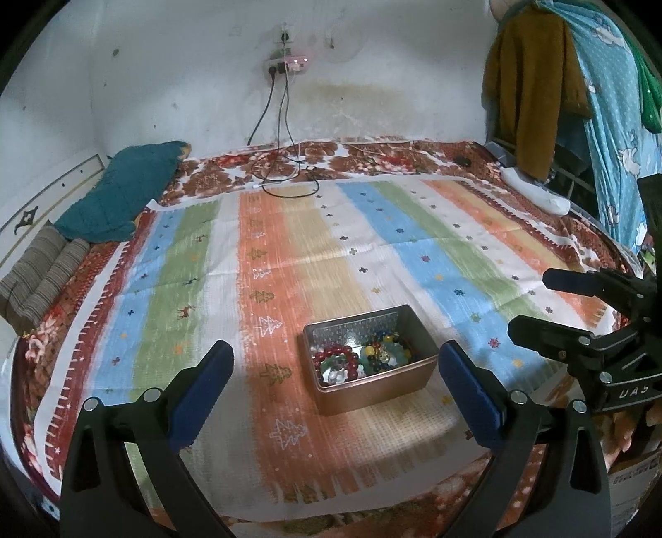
> Tell me the distance between point column 383, row 56 and point column 508, row 162.
Options: 288.5 cm | 536.5 cm | 83.5 cm | 155.2 cm
83.5 cm
> How much further away from here is point column 255, row 259 than point column 231, row 407?
Options: 23.7 cm | 44.1 cm | 82.1 cm | 12.7 cm
23.7 cm
> Checking: how far is point column 423, row 284 from point column 231, row 407?
Options: 75.4 cm | 37.1 cm
37.1 cm
> Please give distance of point column 255, row 259 from point column 330, row 318.
Options: 21.1 cm | 40.0 cm | 76.1 cm
21.1 cm
